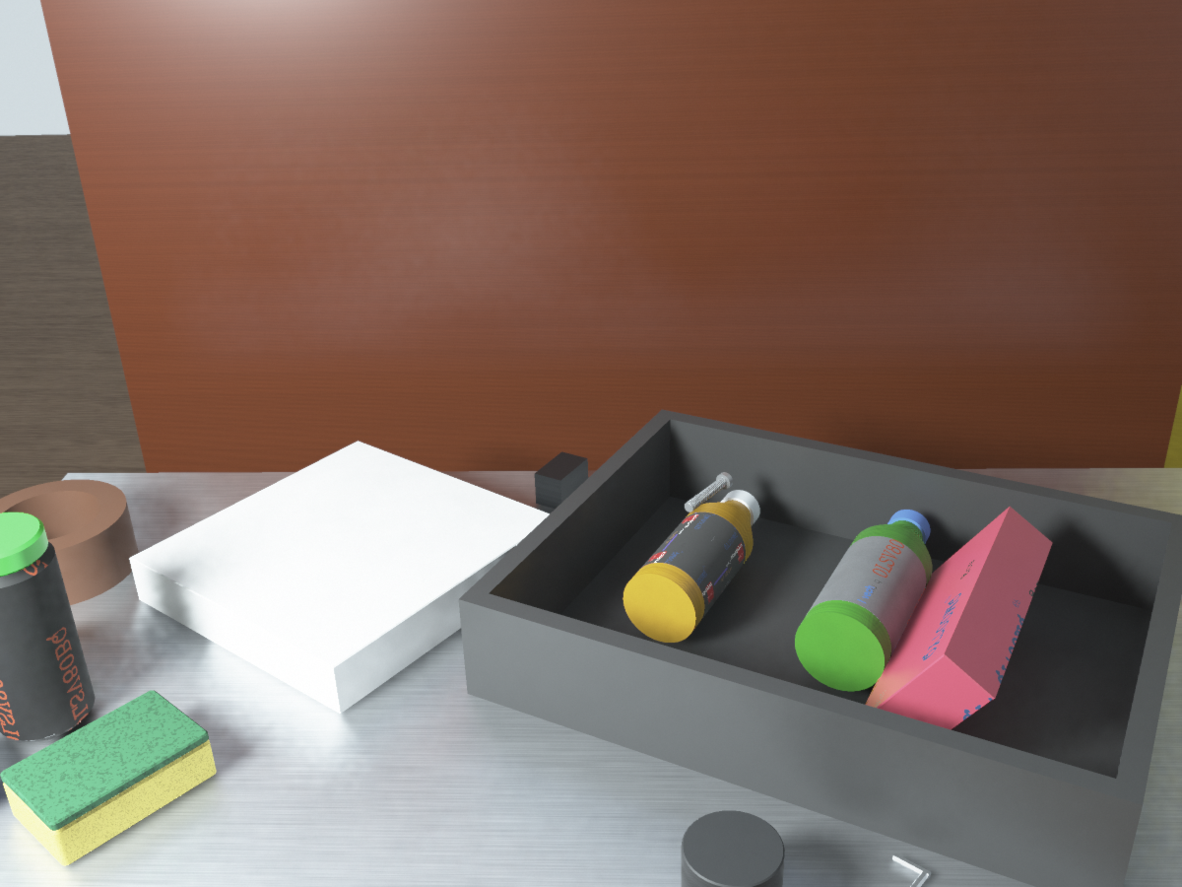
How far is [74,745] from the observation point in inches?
28.24

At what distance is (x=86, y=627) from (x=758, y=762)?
1.629 ft

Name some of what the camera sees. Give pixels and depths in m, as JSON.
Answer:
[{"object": "bolt", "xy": [720, 484], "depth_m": 0.918}, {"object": "bottle", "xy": [691, 568], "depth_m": 0.828}]

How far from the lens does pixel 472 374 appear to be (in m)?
1.218

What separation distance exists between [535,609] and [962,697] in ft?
0.841

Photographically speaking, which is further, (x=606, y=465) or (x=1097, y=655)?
(x=606, y=465)

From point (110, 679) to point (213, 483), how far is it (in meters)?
0.270

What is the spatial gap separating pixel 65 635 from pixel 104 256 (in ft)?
1.761

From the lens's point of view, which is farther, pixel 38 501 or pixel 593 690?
pixel 38 501

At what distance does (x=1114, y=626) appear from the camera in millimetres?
841

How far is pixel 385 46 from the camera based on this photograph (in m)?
1.075

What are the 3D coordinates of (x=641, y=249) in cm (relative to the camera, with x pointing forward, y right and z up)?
(115.1, 4.8, 18.3)

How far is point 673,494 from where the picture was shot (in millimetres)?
1013

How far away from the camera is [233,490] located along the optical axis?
1.053 metres

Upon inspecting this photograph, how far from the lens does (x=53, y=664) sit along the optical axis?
75.0 centimetres

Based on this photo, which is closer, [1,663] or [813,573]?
[1,663]

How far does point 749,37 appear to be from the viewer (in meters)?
1.058

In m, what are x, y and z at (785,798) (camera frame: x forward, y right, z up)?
(0.705, 0.113, -0.206)
